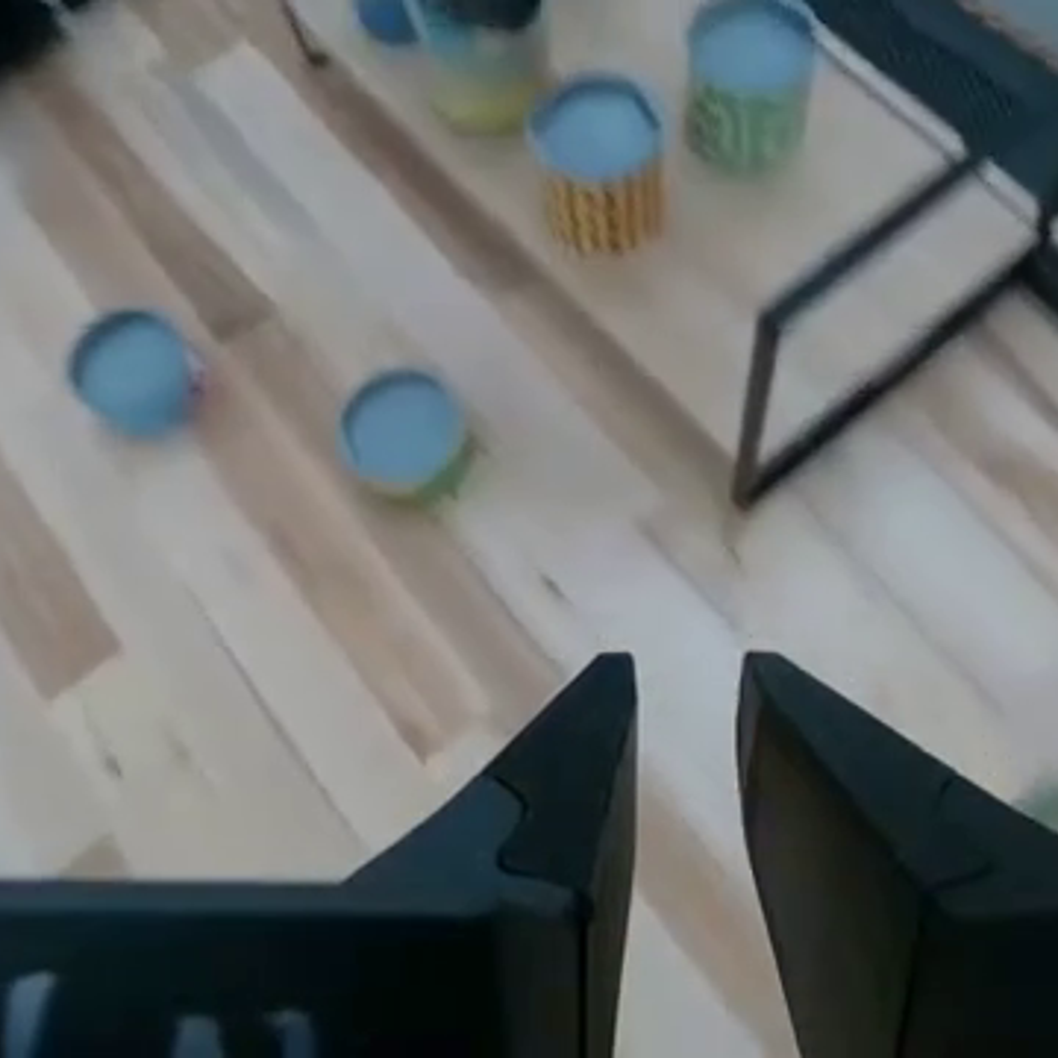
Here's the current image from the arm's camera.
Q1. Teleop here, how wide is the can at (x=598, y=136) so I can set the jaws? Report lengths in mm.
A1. Around 56 millimeters.

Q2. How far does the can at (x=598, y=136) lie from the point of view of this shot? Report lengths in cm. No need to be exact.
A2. Around 44 centimeters.

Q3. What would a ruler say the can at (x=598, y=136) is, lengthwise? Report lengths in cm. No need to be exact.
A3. Around 8 centimeters.

